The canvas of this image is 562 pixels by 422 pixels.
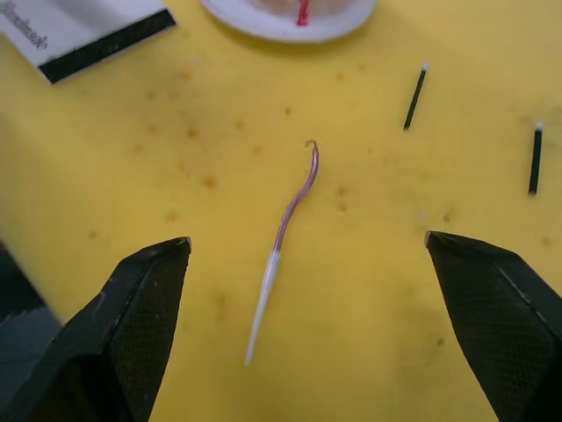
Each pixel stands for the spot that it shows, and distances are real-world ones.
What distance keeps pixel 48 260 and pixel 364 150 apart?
0.15 meters

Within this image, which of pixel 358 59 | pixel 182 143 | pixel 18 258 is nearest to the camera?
pixel 18 258

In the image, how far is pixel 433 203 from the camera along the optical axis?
0.543 feet

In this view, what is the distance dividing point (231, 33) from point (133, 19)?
5.8 cm

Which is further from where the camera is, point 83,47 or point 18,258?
point 83,47

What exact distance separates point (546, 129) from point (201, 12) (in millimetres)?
220

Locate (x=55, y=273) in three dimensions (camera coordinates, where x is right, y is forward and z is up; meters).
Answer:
(-0.090, 0.135, -0.026)

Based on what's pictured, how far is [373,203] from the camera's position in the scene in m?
0.16

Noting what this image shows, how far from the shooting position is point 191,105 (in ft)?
0.60

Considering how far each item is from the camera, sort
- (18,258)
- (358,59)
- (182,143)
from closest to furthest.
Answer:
(18,258), (182,143), (358,59)

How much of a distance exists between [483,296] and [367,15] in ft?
0.65

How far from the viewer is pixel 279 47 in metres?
0.21

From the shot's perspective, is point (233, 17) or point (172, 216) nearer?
point (172, 216)

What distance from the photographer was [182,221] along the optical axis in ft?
0.49

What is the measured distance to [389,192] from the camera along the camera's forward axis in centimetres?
16.7

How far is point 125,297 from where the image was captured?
66 mm

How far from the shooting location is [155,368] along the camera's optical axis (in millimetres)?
76

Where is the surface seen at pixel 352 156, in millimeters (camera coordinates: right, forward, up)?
(36, 175, 26)

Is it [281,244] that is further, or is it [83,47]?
[83,47]

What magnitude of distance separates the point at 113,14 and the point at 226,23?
0.07 m

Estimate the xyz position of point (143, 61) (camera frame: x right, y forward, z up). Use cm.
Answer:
(-8.0, 19.6, 8.5)

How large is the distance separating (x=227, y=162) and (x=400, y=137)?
93 millimetres

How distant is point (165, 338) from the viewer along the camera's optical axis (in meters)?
0.08
